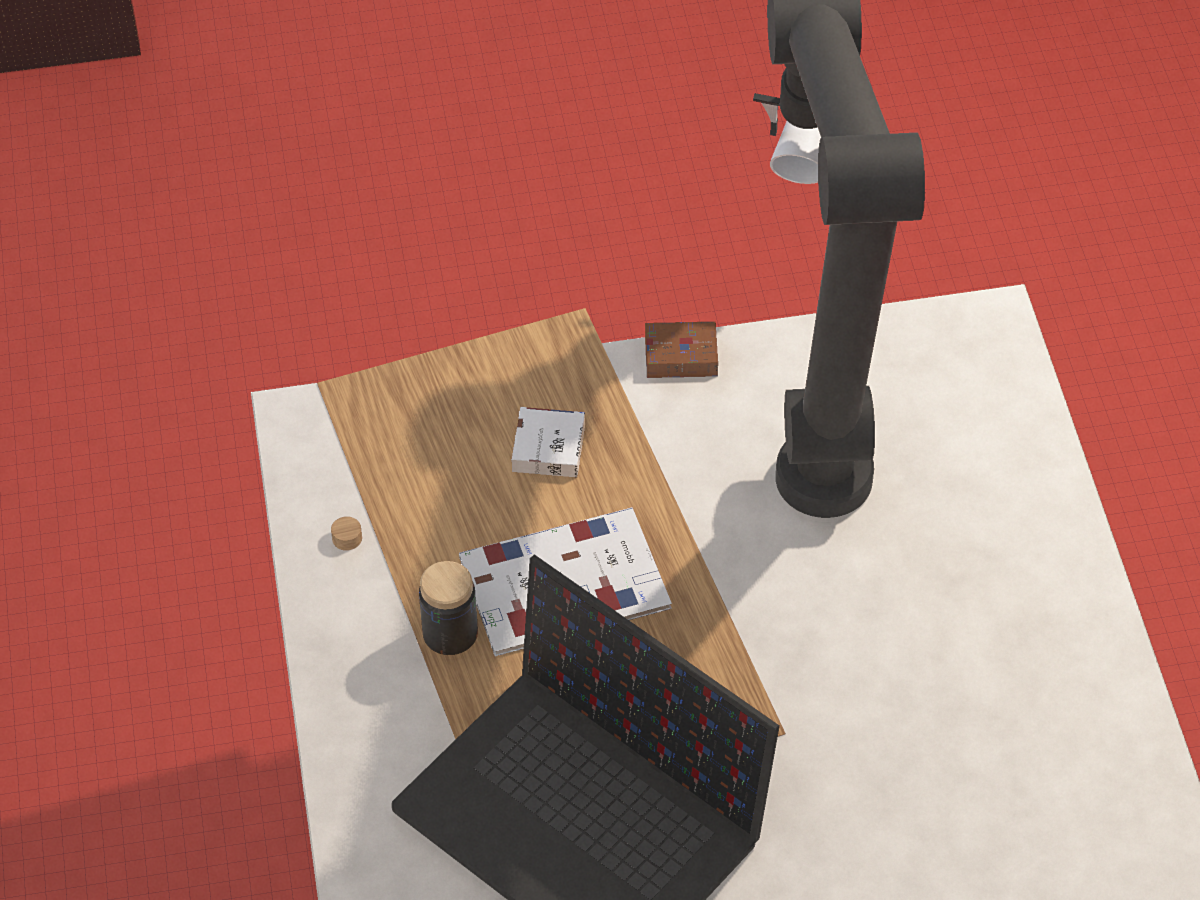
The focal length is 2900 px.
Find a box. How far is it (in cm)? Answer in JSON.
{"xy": [681, 349], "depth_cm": 365.7}
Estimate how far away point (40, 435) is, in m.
4.574
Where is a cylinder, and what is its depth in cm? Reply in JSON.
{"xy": [346, 533], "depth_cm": 349.4}
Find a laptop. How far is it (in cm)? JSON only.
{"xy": [598, 766], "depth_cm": 330.0}
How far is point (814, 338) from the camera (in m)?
3.270
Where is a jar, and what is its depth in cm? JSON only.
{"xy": [448, 608], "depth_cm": 332.9}
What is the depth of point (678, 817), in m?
3.258
